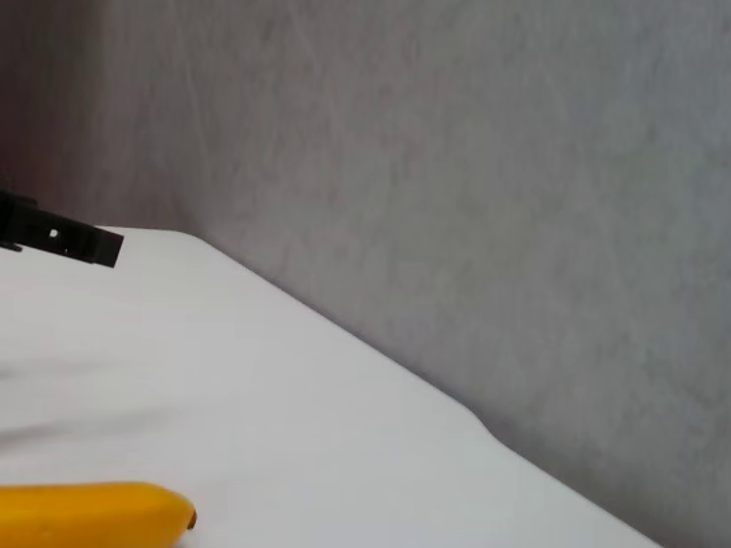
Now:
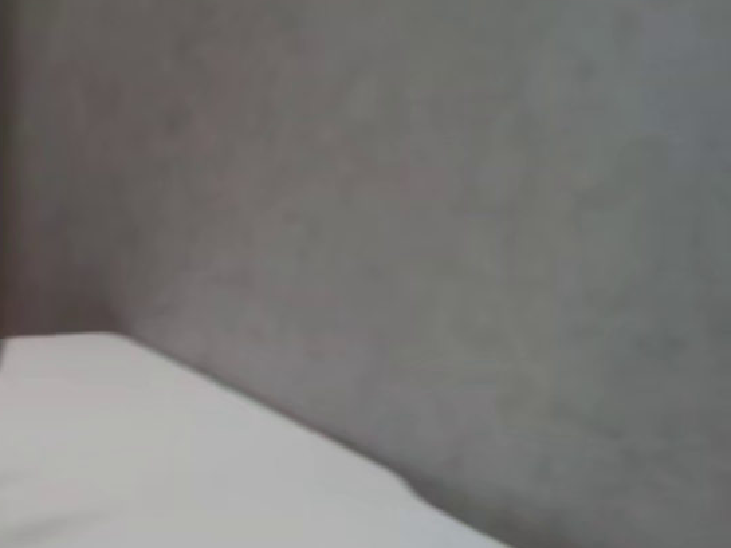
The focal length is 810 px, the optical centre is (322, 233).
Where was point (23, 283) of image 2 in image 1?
[100, 172]
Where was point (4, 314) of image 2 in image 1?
[78, 200]
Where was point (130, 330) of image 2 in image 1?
[205, 232]
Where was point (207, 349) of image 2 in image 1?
[283, 261]
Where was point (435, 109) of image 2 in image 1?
[563, 40]
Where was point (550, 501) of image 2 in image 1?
[632, 458]
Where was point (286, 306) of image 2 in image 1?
[371, 228]
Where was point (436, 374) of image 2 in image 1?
[525, 316]
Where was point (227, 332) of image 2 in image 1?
[306, 247]
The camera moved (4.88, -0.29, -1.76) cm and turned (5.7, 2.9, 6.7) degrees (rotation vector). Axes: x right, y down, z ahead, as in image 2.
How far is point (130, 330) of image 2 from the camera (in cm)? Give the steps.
Match in image 1: (205, 232)
Lens distortion: small
Corrected for the turn = (205, 232) rotated by (-5.7, -2.9, -6.7) degrees = (168, 329)
Parallax in x = 168 - 130 = 38 px
Pixels from centre = 168 - 322 = -154 px
Depth = (focal length * move right - pixels from centre * move ahead) / parallax = (810 * 4.88 - (-154) * (-1.76)) / 38 = (3952.8 - 271.04) / 38 = 3681.76 / 38 = 96.9 cm
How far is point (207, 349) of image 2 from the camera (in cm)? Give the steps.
Match in image 1: (283, 261)
Lens distortion: small
Corrected for the turn = (283, 261) rotated by (-5.7, -2.9, -6.7) degrees = (250, 349)
Parallax in x = 250 - 207 = 43 px
Pixels from centre = 250 - 322 = -72 px
Depth = (focal length * move right - pixels from centre * move ahead) / parallax = (810 * 4.88 - (-72) * (-1.76)) / 43 = (3952.8 - 126.72) / 43 = 3826.08 / 43 = 89.0 cm
